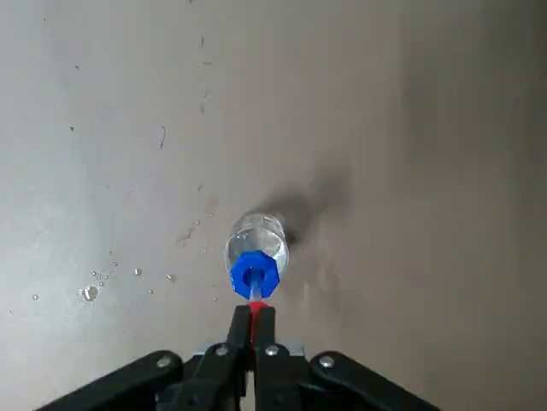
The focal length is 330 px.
the spot at [61, 223] camera distance	32.7 cm.
the spot at [309, 210] camera distance	33.8 cm.
the spot at [523, 215] camera depth	35.1 cm.
